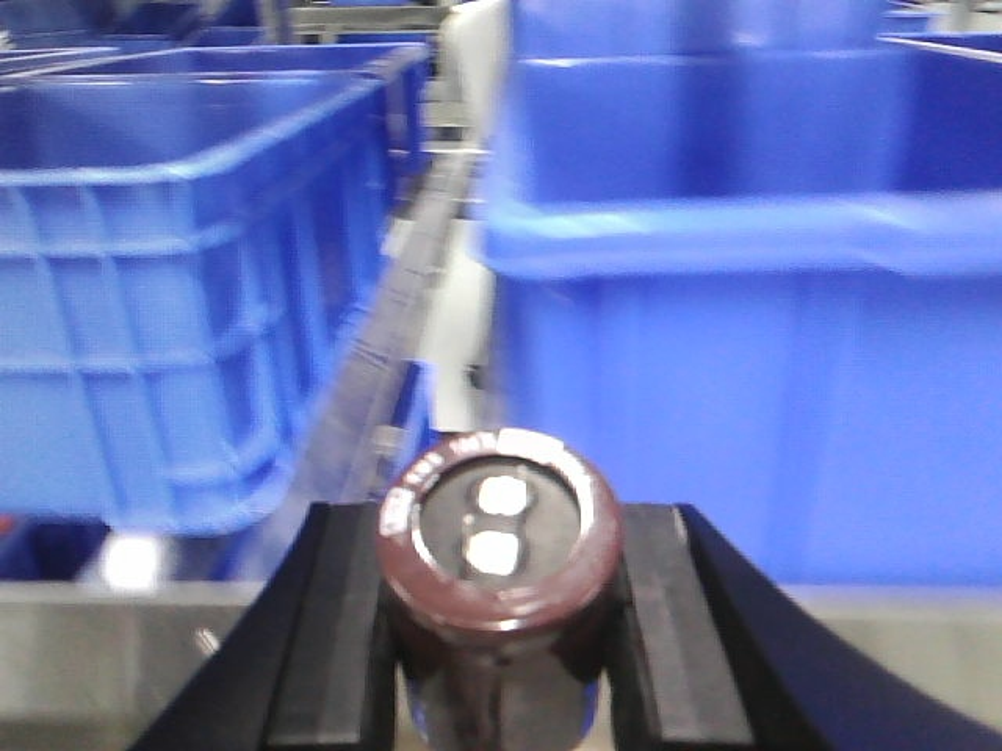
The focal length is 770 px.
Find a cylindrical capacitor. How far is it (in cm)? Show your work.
Position in the image: (498, 543)
Opposite edges: (390, 589), (609, 589)
Size in the image = 609 - 390 = 219 px
Actual size ~ 2.4 cm
Distance from the camera = focal length * actual size / size in the image = 770 * 2.4 / 219 = 8.4 cm
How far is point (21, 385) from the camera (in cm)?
33.0
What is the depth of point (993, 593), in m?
0.298
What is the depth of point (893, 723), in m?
0.064
